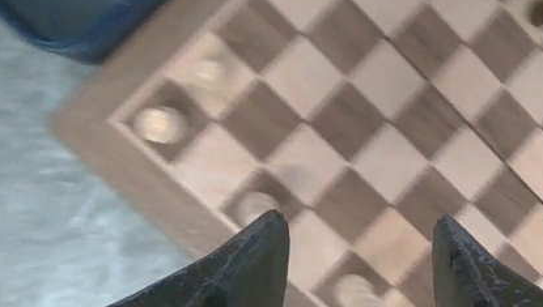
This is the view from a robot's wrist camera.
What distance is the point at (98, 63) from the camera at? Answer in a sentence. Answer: The point at (98, 63) sits 11.4 in from the camera.
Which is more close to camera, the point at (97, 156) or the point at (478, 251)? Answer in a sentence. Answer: Comparing the point at (97, 156) and the point at (478, 251), the smaller distance from the camera belongs to the point at (478, 251).
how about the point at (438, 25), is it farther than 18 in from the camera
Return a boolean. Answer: False
